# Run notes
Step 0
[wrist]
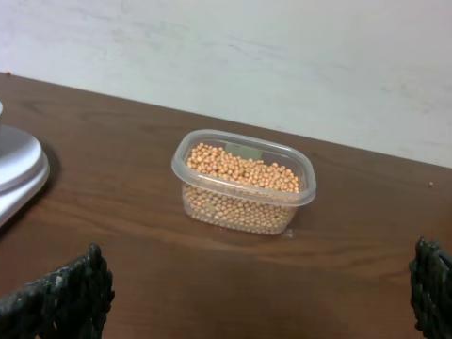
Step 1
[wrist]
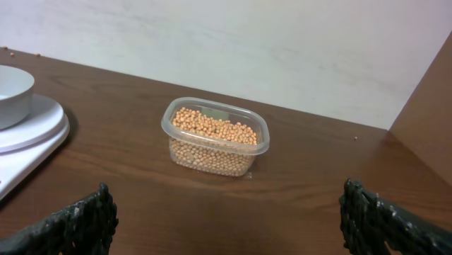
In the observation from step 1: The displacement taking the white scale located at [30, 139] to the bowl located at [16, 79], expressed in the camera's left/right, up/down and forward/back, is 4cm left, 8cm up and 3cm forward.
